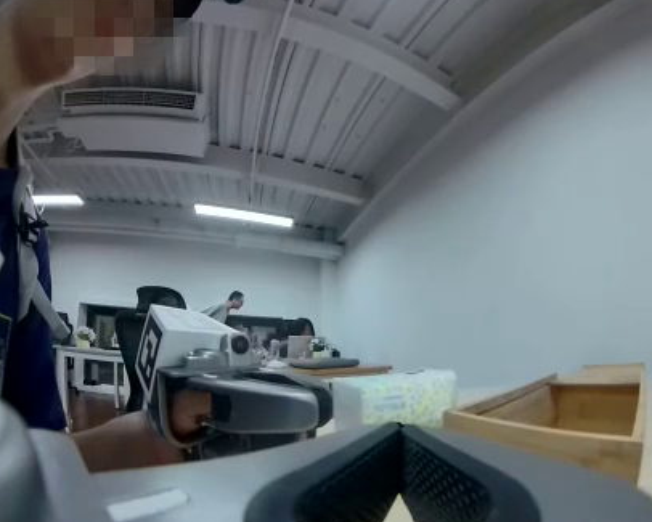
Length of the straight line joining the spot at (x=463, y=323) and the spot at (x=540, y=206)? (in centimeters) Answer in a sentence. The real-world distance between the spot at (x=463, y=323) and the spot at (x=540, y=206) is approximately 90.7 centimeters.
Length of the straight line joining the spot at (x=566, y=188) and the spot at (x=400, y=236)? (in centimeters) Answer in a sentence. The real-world distance between the spot at (x=566, y=188) and the spot at (x=400, y=236) is approximately 157.9 centimeters.
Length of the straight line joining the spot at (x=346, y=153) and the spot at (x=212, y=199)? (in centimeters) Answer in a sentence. The real-world distance between the spot at (x=346, y=153) and the spot at (x=212, y=199) is approximately 207.8 centimeters.
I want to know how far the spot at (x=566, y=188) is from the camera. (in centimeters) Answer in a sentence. The spot at (x=566, y=188) is at a depth of 84.7 centimeters.
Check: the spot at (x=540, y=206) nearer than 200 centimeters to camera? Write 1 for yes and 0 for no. 1
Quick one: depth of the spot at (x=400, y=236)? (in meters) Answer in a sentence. The spot at (x=400, y=236) lies at roughly 2.355 meters from the camera.
